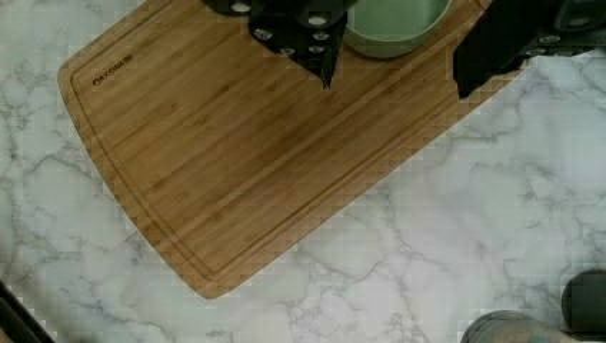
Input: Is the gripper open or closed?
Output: The gripper is open.
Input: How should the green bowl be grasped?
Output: It should be grasped gently by its rim and kept level.
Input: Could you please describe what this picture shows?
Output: The picture shows a wooden cutting board and part of a green bowl on a white marble-patterned surface, viewed from above with black gripper fingers at the top edge.
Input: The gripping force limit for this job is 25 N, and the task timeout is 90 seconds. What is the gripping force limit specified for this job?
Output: The specified gripping force limit is 25 N.
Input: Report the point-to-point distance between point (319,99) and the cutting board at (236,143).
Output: 94 millimetres
